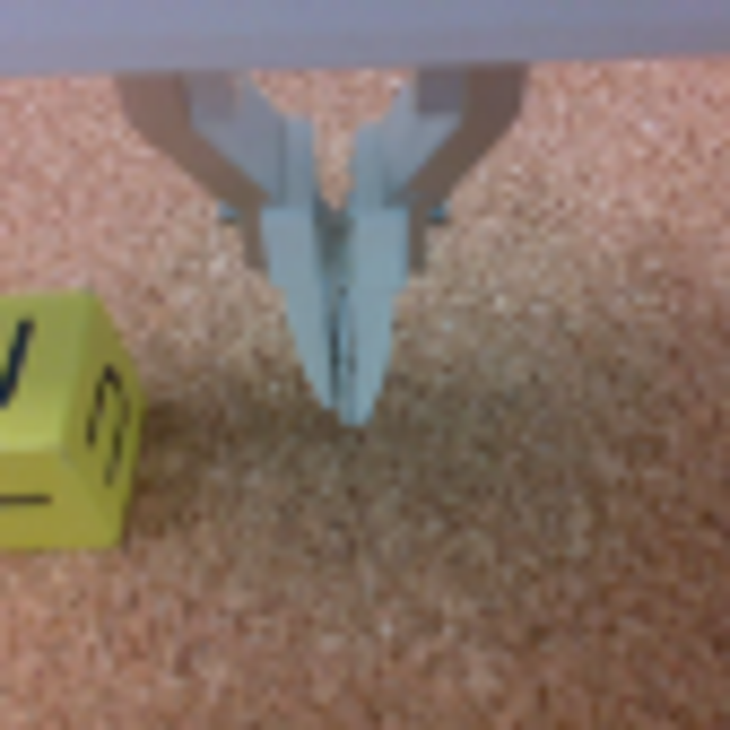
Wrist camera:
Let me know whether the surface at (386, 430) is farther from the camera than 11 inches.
no
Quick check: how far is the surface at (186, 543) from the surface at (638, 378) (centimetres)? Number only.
9.6
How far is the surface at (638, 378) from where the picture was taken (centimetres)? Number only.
18.9
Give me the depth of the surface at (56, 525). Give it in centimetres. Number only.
16.7
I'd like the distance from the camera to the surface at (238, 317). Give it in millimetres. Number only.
207
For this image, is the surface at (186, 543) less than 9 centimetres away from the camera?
no
